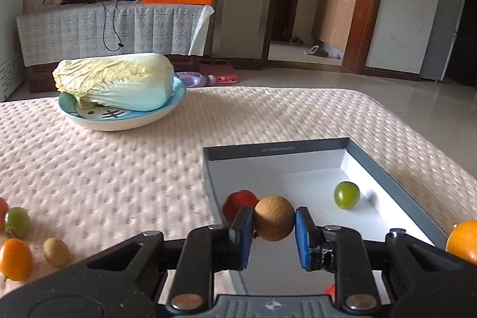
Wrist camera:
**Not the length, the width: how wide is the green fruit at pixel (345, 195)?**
It measures about 2.8 centimetres.

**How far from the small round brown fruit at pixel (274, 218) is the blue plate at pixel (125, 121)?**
27.6 centimetres or so.

